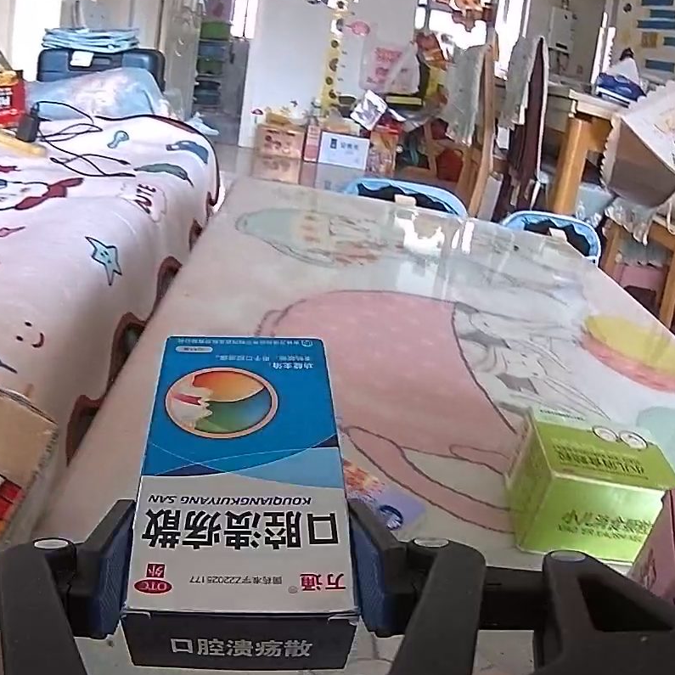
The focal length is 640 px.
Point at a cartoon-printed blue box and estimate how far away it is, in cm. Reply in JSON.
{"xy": [240, 550], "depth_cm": 11.8}
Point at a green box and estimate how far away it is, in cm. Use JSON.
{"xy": [589, 481], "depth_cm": 25.1}
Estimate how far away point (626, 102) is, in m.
1.55
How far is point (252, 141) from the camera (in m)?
3.71
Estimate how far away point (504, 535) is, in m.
0.28
